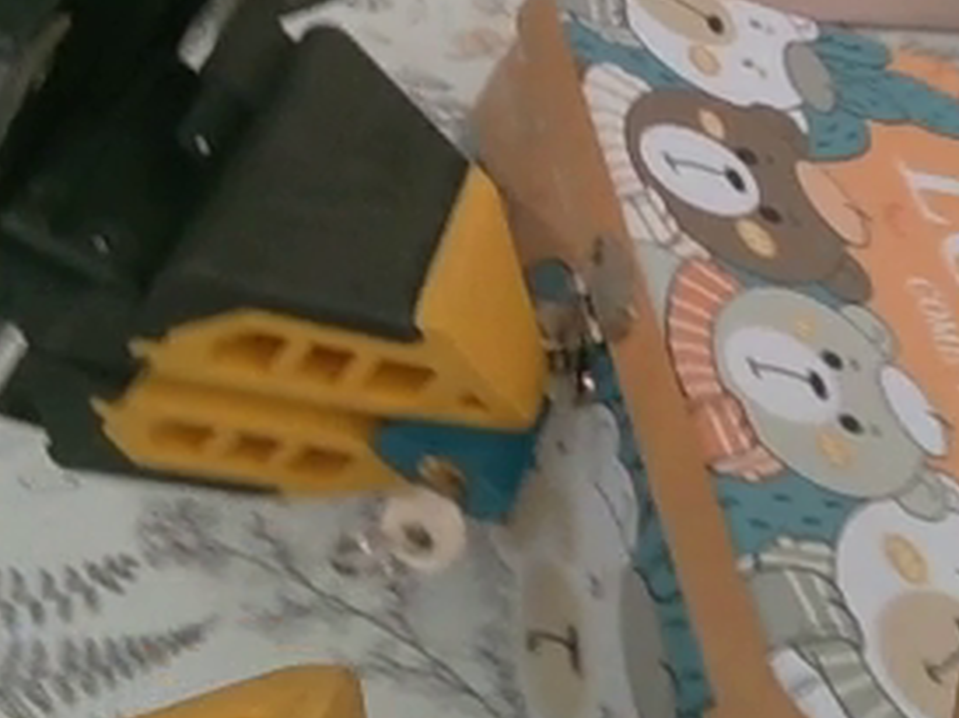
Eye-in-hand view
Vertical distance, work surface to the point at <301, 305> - 12.9 centimeters
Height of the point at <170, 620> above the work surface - 0.0 centimeters
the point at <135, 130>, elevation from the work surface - 13.4 centimeters
